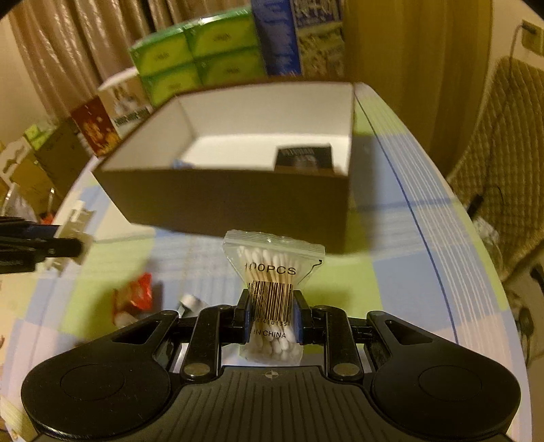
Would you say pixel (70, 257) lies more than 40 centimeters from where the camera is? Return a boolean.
False
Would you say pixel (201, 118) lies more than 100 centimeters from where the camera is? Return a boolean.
False
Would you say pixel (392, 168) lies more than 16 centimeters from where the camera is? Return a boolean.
True
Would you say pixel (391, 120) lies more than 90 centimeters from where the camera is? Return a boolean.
False
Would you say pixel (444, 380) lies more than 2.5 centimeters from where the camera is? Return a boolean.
True
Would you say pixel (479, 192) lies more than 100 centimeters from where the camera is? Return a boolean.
False
